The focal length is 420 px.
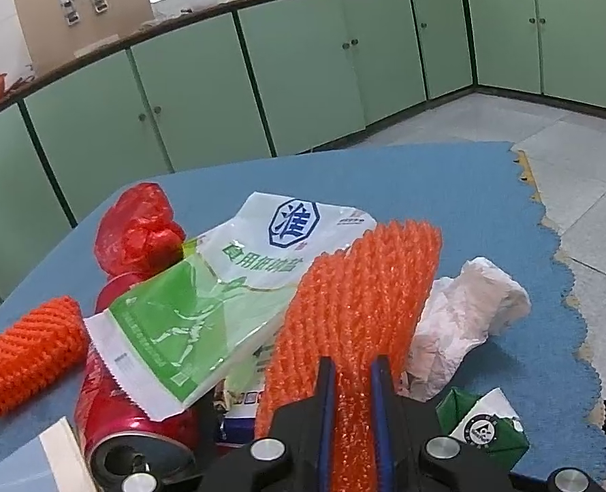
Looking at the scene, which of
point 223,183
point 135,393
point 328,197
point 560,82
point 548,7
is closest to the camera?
point 135,393

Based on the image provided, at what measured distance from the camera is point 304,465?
7.5cm

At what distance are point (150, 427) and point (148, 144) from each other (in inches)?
60.02

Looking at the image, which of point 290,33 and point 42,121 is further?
point 290,33

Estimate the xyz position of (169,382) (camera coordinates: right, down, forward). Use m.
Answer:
(-0.062, 0.060, 0.176)

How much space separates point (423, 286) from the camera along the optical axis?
0.471 ft

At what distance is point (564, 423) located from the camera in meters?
0.147

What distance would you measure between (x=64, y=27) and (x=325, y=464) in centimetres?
182.1

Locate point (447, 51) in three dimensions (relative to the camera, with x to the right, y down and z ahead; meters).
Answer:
(0.781, -1.105, 2.069)

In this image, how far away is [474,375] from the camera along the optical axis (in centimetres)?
18.8

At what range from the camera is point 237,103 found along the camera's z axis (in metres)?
1.628

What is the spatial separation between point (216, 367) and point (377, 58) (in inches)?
78.04

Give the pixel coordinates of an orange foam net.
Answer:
(353, 315)

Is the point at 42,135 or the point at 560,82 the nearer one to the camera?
the point at 42,135

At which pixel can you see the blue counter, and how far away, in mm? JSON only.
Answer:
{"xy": [461, 186], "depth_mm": 341}

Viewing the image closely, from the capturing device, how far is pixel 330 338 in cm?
13.3

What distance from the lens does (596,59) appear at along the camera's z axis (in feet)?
4.938

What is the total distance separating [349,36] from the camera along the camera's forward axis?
5.709 feet

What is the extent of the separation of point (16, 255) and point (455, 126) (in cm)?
201.9
